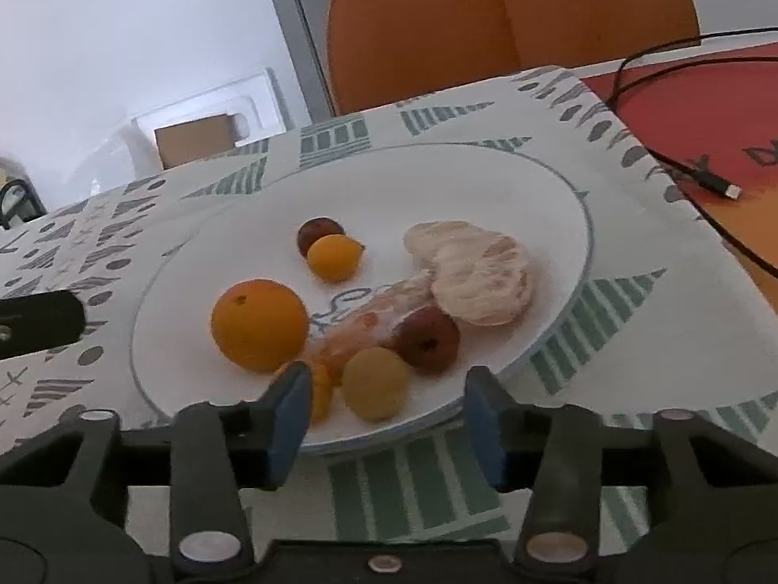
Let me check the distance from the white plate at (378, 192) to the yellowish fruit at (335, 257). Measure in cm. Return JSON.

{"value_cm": 5.2}

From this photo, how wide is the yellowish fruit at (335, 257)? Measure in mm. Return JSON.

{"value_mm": 26}

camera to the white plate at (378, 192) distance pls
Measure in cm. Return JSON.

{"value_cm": 32.6}

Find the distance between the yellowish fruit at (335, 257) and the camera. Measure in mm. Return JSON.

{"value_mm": 293}

